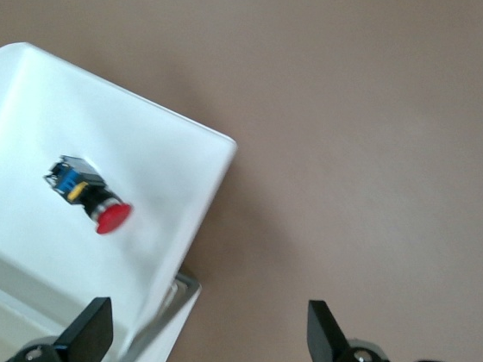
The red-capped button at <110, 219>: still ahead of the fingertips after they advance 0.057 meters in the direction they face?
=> yes
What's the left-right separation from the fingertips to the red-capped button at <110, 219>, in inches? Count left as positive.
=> 4.0
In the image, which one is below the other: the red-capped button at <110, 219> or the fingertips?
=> the fingertips
